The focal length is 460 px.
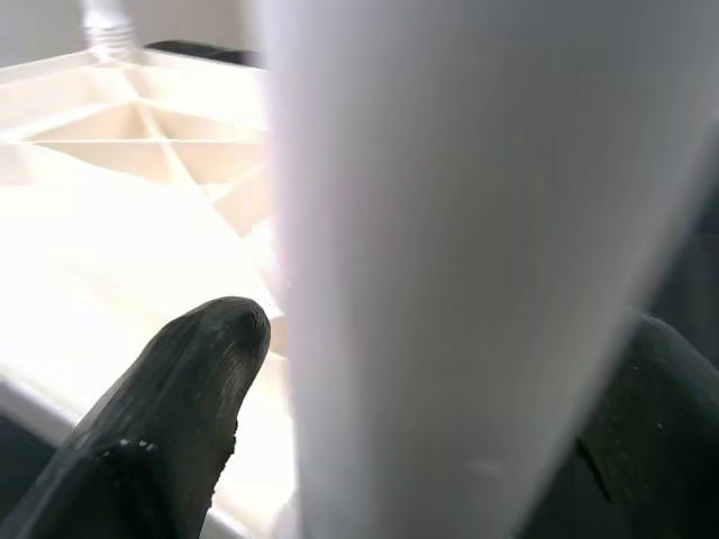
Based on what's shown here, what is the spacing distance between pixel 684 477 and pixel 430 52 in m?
0.07

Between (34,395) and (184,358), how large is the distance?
0.410 ft

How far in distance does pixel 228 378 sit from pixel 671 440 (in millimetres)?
68

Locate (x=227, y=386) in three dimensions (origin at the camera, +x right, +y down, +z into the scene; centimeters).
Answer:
(-2.2, 2.1, 7.6)

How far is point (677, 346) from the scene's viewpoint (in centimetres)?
6.9

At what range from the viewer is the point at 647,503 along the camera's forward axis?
6.8 centimetres

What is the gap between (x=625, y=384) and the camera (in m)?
0.07

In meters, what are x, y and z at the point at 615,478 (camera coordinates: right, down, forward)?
(0.042, 0.035, 0.074)

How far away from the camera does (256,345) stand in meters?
0.09

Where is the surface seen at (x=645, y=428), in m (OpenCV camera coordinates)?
(0.044, 0.025, 0.069)

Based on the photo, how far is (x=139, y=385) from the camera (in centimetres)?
6.3

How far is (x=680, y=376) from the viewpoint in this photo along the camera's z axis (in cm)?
6.5

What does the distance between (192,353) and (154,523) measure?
0.076ft

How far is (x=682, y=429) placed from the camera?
63mm

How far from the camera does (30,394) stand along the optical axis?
154mm

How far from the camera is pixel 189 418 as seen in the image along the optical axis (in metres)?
0.07

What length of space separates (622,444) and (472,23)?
0.07 metres
